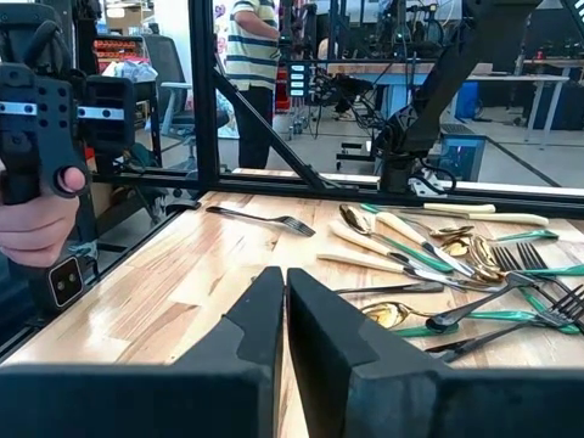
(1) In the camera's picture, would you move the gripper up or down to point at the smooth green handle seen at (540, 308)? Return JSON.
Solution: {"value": "down"}
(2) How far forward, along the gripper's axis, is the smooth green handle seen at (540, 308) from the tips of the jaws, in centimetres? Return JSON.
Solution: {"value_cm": 25.4}
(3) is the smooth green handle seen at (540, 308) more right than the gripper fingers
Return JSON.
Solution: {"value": true}
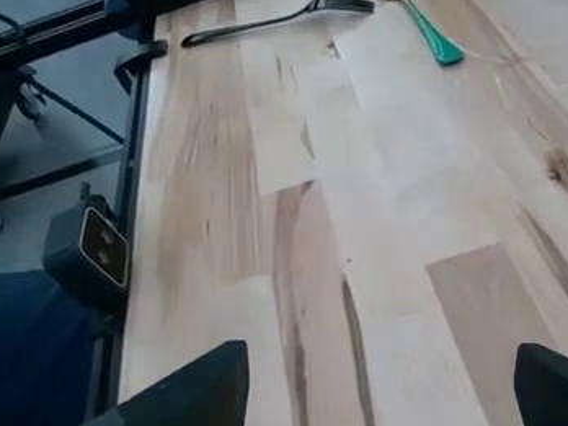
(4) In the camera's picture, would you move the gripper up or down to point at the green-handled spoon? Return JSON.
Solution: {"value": "up"}
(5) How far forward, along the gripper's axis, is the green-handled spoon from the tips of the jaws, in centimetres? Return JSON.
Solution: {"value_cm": 36.2}
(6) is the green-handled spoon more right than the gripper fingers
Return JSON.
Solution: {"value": true}
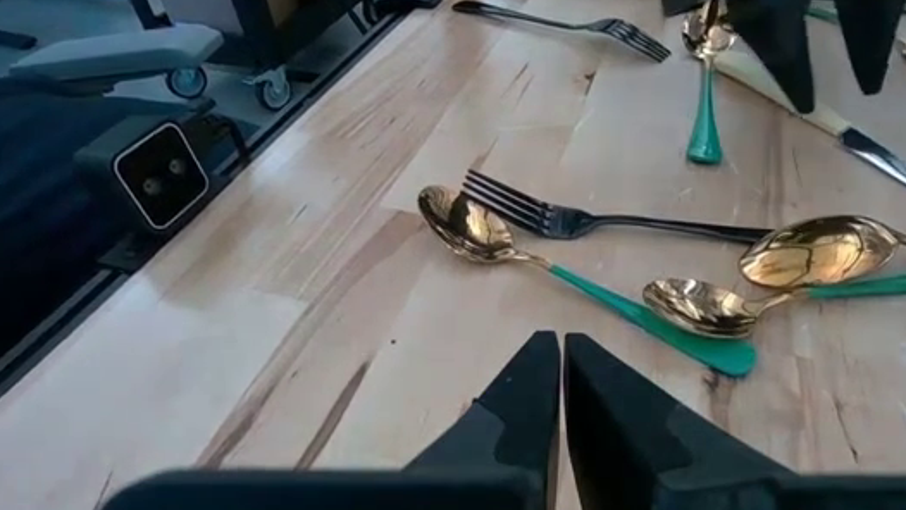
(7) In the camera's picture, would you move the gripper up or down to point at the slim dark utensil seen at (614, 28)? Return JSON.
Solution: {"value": "up"}
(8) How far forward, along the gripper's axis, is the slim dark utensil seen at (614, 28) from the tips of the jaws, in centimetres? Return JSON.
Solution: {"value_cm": 38.7}
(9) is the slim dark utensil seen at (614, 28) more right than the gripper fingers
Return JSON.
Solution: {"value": true}
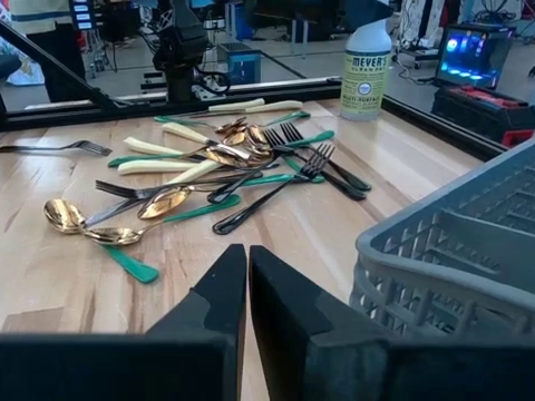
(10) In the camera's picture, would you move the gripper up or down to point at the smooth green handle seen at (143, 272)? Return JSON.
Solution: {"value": "down"}
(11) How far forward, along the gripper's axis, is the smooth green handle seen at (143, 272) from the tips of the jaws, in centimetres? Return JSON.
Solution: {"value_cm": 17.9}
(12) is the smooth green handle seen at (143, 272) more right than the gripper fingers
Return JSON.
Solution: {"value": false}
